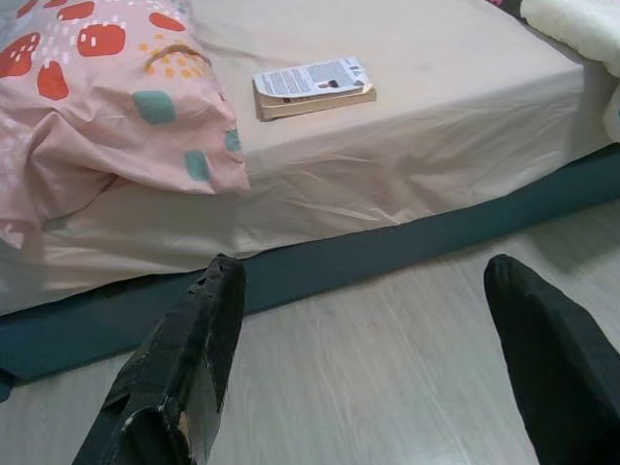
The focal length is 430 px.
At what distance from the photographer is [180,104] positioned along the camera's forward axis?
58.9 cm

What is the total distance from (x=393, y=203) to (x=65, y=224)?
54.3 cm

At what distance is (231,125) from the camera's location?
0.61m

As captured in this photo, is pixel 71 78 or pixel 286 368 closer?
pixel 71 78

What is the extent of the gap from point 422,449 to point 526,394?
2.444 feet

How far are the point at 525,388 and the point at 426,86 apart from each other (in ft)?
2.40

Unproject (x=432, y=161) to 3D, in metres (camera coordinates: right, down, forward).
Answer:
(0.219, -0.126, 0.761)

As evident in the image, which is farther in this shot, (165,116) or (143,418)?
(165,116)

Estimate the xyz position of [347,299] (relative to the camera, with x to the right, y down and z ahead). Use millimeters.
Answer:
(84, 152, 967)

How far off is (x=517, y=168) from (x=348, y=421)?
57.6 centimetres

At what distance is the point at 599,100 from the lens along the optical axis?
773 millimetres

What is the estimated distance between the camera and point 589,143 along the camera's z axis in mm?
832

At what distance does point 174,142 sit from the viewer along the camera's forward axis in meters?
0.61

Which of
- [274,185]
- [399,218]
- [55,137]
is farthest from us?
[399,218]

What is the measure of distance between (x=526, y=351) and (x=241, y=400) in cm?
81.9

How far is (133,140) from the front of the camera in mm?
594

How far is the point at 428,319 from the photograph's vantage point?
2.988 feet

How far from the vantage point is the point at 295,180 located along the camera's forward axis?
2.313 ft

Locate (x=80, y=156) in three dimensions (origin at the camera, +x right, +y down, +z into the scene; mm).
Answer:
(-296, -97, 562)

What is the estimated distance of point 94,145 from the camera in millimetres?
567

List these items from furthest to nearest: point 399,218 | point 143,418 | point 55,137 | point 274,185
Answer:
point 399,218
point 274,185
point 55,137
point 143,418
